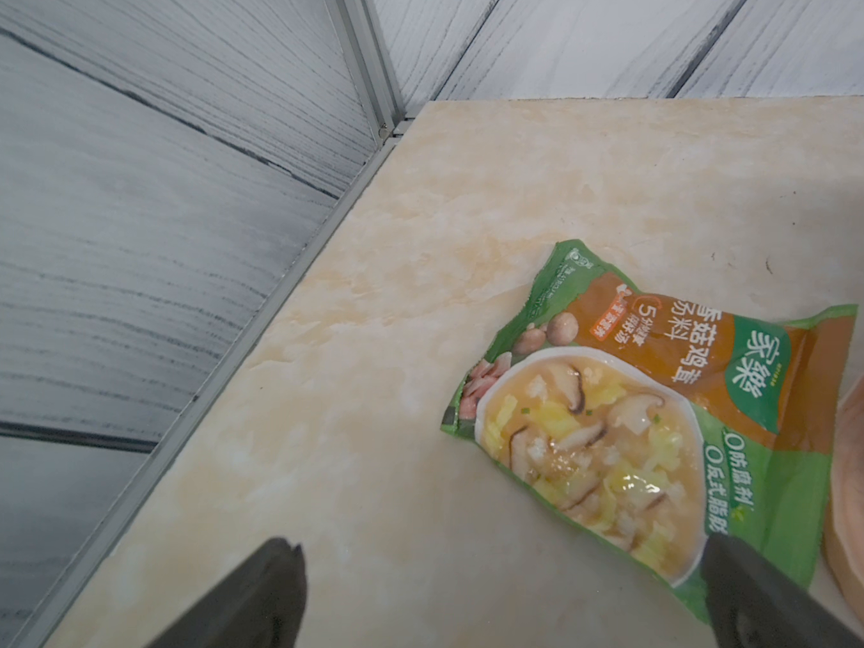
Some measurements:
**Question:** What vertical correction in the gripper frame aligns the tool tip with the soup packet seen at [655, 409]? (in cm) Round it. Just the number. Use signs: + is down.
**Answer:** 3

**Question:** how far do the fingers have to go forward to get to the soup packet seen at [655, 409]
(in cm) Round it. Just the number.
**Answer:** 8

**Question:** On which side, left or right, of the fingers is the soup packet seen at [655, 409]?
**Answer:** right

